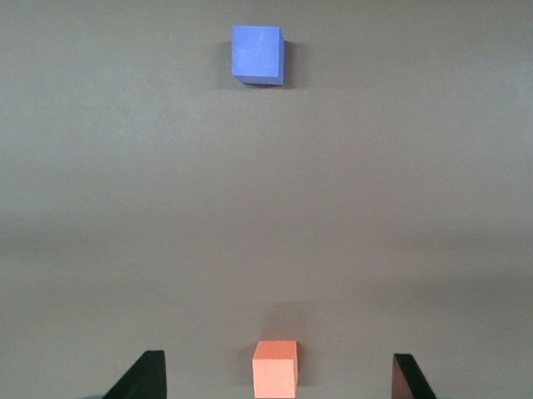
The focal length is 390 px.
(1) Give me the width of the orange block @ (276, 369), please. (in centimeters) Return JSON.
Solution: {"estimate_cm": 6.6}
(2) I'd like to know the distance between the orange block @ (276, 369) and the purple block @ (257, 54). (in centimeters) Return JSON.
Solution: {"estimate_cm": 43.3}
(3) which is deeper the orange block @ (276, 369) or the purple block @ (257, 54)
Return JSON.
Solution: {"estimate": "orange block"}
